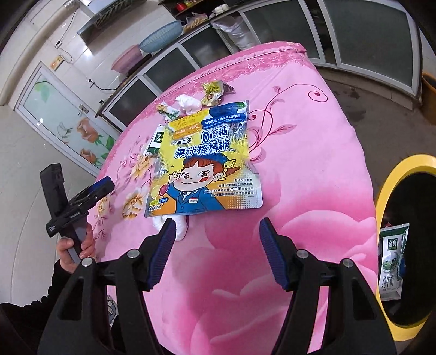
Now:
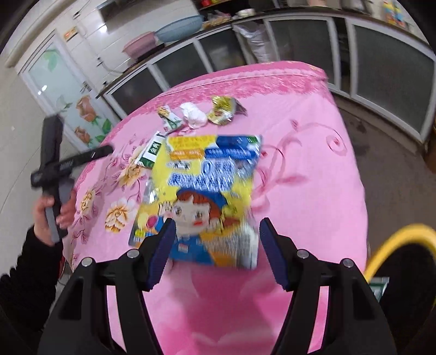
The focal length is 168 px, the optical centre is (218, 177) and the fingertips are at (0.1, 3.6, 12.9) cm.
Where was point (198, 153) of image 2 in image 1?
[197, 127]
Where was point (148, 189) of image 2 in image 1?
[157, 166]
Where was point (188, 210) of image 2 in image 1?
[195, 173]
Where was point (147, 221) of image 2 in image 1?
[159, 191]
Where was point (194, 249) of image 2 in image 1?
[203, 198]
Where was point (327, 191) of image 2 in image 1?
[315, 132]
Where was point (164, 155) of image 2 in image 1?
[168, 138]
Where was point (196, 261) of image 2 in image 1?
[206, 209]
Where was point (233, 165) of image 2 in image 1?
[228, 129]
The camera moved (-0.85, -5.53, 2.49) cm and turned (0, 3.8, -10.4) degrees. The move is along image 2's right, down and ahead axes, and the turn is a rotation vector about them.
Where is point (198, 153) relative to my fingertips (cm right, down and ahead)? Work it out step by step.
Match in image 1: (197, 127)
Lens distortion: too large to triangulate
Depth by eye ≈ 24.3 cm
Right of the camera = (x - centre x) × depth / focal length = (198 - 218) × 24.3 / 168 = -2.9 cm
Down from the camera = (y - centre y) × depth / focal length = (153 - 177) × 24.3 / 168 = -3.5 cm
Offset = (right, down, depth) - fingertips = (-2.9, -3.5, 24.3) - (0.1, 3.6, 12.9) = (-3.0, -7.1, 11.4) cm
Between the fingers? no
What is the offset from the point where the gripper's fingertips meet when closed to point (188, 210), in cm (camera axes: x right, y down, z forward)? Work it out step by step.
Match in image 1: (195, 173)
Lens distortion: small
Corrected for the turn = (195, 173) rotated by (0, -3.8, 10.4) degrees = (185, 168)
Shift in y = 168 - 210 = -42 px
Pixels from centre = 168 - 177 = -9 px
Depth = (focal length × move down - pixels from centre × move ahead) / shift = (168 × (-5.53) - (-9) × 2.49) / (-42) = (-929.04 - (-22.41)) / (-42) = -906.63 / (-42) = 21.6 cm
Right of the camera ≈ -3.8 cm
Down from the camera ≈ 4.4 cm
Offset = (right, down, depth) - fingertips = (-3.8, 4.4, 21.6) - (0.1, 3.6, 12.9) = (-3.9, 0.8, 8.7) cm
Between the fingers? no
